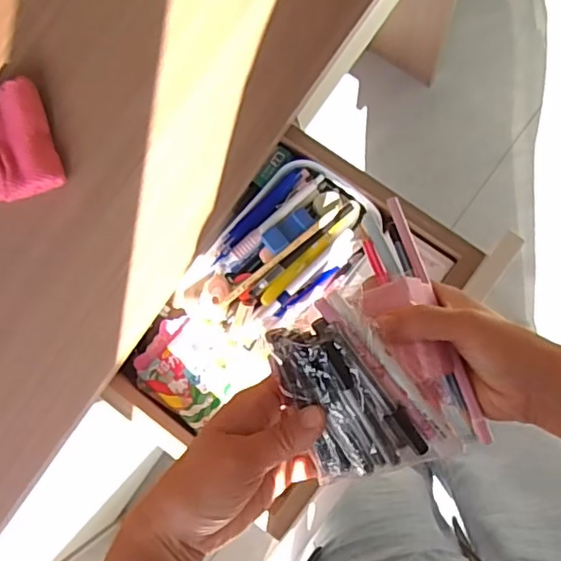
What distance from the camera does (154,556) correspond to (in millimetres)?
318

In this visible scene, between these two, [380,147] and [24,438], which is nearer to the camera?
[24,438]

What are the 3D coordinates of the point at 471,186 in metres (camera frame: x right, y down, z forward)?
(0.435, -0.214, 1.329)

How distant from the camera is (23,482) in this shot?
543 millimetres

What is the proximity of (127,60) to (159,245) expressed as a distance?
187mm

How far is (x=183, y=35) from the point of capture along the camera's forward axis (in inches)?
22.11

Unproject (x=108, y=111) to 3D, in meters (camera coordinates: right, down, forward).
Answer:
(-0.167, -0.164, 0.571)

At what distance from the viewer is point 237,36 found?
554 mm

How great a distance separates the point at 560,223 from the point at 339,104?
56.3 cm

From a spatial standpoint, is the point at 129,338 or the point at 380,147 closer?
the point at 129,338

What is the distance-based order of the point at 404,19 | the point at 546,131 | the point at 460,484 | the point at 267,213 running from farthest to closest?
the point at 546,131 → the point at 404,19 → the point at 460,484 → the point at 267,213

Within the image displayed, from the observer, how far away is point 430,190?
1351 mm

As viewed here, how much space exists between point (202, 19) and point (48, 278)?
28.6cm

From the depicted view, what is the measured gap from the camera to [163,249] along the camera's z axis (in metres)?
0.55

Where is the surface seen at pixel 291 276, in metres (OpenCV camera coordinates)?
(0.011, -0.004, 0.605)

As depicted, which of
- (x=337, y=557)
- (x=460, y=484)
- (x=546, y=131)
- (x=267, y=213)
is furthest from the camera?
(x=546, y=131)

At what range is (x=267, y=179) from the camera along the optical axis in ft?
2.07

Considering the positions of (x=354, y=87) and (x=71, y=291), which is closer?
(x=71, y=291)

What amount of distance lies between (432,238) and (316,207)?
0.12m

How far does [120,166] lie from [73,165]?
4.7cm

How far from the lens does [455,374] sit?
0.37 meters

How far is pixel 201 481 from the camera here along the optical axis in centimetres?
32.1

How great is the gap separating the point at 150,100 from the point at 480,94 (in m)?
0.99
